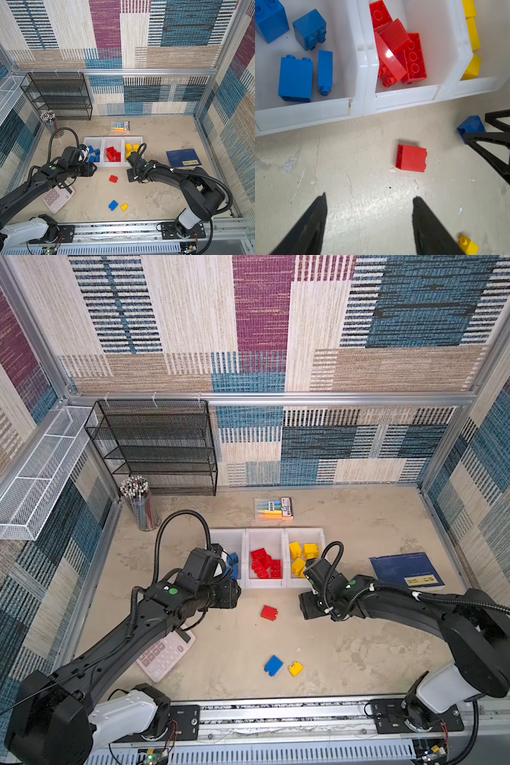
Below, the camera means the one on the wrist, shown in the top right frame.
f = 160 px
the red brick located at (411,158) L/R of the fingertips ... Right
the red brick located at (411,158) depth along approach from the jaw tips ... 11.3 cm
